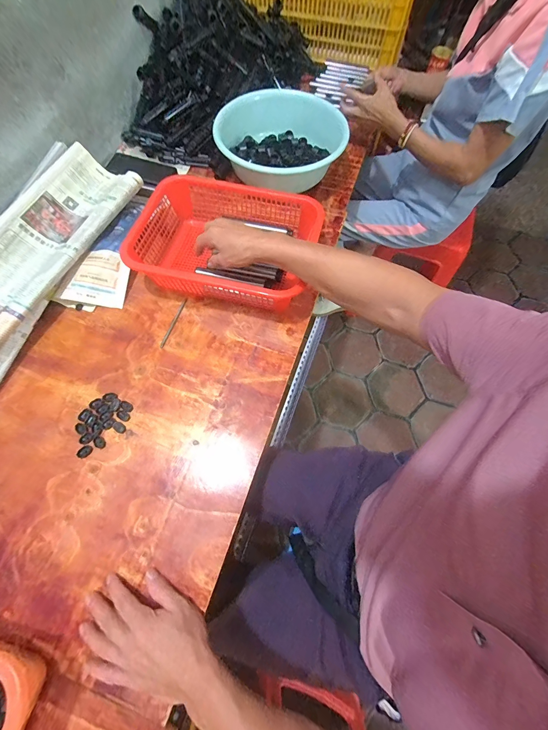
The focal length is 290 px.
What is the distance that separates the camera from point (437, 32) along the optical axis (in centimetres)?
179.7

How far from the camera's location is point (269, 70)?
0.80 meters

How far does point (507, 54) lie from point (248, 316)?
0.63m

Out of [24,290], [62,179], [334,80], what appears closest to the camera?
[24,290]

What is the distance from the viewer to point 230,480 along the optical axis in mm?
449

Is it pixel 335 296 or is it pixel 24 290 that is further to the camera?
pixel 24 290

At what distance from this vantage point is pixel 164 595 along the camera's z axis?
374mm

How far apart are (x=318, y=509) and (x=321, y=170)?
704mm

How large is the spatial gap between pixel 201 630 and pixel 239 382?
0.33m

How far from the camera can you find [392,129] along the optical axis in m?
0.72

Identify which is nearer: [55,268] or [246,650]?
[246,650]

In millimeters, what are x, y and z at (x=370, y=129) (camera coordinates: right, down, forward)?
(245, -598, 741)

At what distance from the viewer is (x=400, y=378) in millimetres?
1206

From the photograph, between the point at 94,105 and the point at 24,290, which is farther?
the point at 94,105

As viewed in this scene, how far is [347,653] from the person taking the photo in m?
0.46

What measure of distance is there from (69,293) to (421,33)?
2.59m

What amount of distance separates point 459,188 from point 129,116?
33.45 inches

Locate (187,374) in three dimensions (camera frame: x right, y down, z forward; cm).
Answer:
(-15.3, 1.7, 51.8)

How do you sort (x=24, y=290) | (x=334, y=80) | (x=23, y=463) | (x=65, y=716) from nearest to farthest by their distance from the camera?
(x=65, y=716), (x=23, y=463), (x=24, y=290), (x=334, y=80)

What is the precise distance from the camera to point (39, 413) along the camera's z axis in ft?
1.58

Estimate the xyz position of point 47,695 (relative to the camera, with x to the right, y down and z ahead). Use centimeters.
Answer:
(-26.5, 38.7, 34.1)

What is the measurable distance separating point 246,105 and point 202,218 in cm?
29.8

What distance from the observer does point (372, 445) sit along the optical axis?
1092 millimetres
